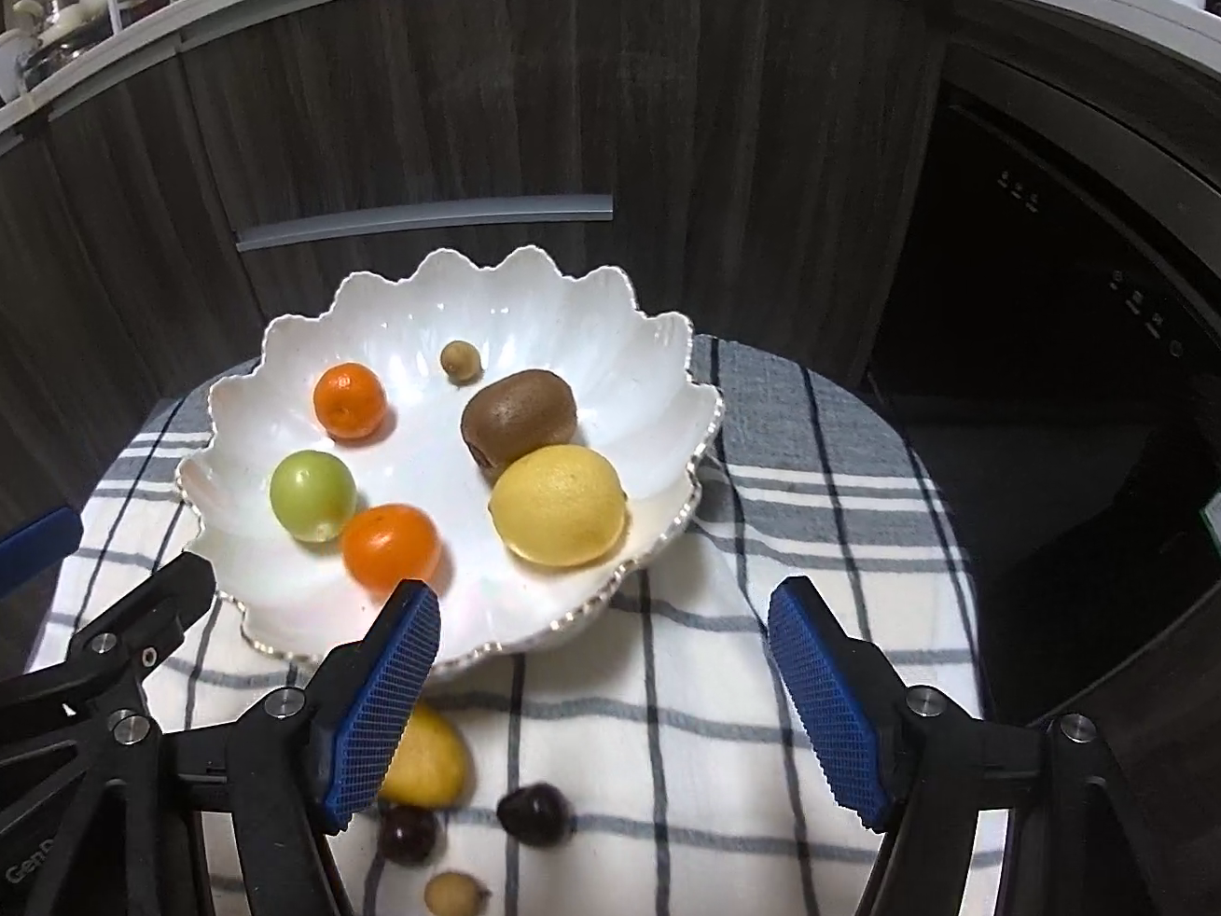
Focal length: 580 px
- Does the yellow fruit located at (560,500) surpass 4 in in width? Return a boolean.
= False
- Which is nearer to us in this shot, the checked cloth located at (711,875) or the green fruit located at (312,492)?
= checked cloth
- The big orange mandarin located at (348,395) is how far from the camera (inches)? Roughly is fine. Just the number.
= 12
